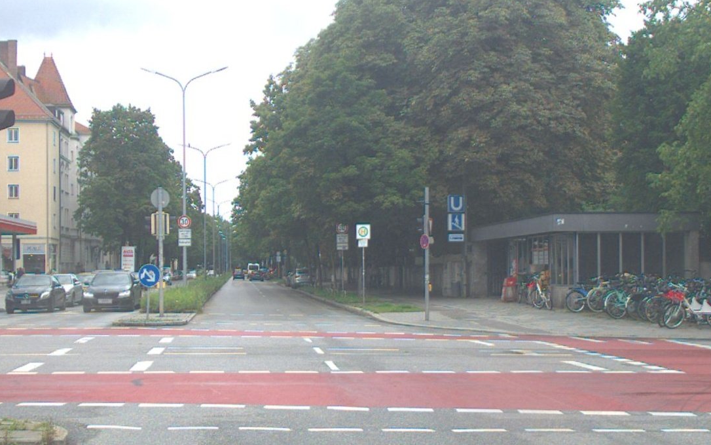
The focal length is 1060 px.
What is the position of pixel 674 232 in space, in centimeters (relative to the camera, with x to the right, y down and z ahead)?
(1092, 34, 3741)

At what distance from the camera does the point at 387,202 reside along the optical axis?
152ft

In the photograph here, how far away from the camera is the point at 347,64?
48.1 metres

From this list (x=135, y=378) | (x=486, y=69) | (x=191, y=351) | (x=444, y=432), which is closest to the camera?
(x=444, y=432)

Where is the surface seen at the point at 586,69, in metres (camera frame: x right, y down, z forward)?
(10.41, -6.59, 49.20)

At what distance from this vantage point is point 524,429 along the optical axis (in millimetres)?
10522

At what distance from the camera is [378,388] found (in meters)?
13.7

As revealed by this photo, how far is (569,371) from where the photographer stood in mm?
16106

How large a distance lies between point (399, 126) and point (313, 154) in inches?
194

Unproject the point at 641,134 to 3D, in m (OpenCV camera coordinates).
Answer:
(10.52, -3.09, 40.21)

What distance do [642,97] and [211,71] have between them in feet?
66.1

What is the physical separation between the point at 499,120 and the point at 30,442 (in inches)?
1536

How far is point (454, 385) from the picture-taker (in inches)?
555

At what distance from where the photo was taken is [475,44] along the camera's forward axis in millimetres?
46621

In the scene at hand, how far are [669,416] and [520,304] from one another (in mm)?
27803

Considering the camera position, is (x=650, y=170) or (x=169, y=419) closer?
(x=169, y=419)

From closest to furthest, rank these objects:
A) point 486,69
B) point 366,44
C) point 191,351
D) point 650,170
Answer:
point 191,351 < point 650,170 < point 486,69 < point 366,44

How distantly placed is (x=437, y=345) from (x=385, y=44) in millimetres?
33806

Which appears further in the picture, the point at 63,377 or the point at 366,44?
the point at 366,44

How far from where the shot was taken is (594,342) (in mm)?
22968

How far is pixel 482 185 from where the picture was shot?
46906 mm

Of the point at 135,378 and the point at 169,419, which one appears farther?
the point at 135,378

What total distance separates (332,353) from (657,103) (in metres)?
23.4
